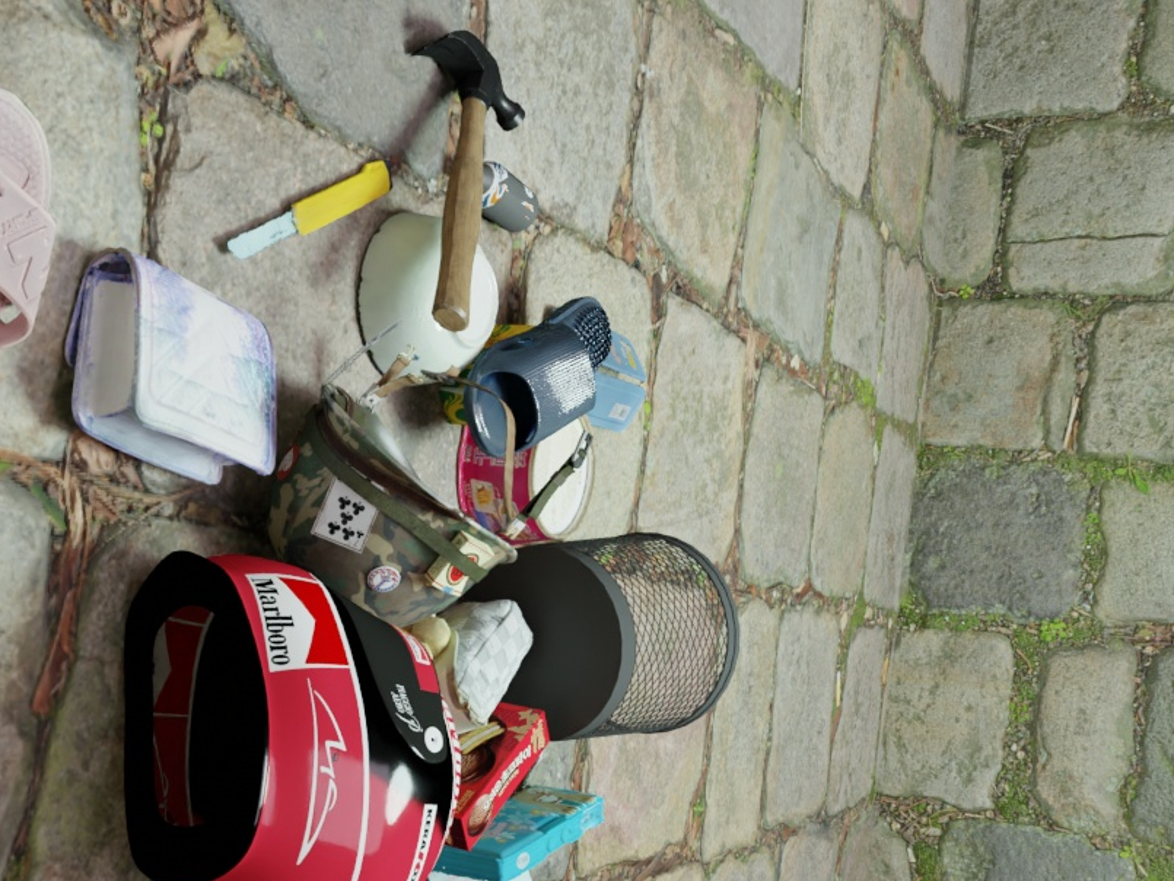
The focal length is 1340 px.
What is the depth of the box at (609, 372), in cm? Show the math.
Opposite edges: (574, 299), (625, 428)
Real span ≈ 15.5 cm
Span in the image = √((625 - 574)² + (428 - 299)²) = 139 px
Depth = focal length × real span / span in the image = 1340 × 15.5 / 139 = 149.4 cm
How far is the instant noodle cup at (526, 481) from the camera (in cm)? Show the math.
Opposite edges: (456, 480), (593, 480)
Real span ≈ 13.8 cm
Span in the image = 593 - 456 = 137 px
Depth = focal length × real span / span in the image = 1340 × 13.8 / 137 = 135.0 cm
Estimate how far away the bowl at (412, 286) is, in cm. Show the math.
Opposite edges: (426, 214), (426, 371)
Real span ≈ 13.8 cm
Span in the image = 371 - 214 = 157 px
Depth = focal length × real span / span in the image = 1340 × 13.8 / 157 = 117.8 cm
